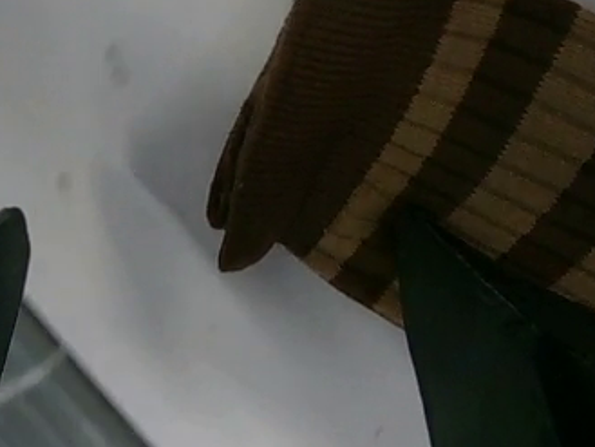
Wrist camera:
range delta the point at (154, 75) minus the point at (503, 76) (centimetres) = 3.0
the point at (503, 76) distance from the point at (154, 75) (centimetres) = 7.4
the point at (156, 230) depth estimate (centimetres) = 17.9
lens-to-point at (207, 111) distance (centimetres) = 15.5
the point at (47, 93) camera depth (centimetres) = 16.7
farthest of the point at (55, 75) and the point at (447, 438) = point at (55, 75)
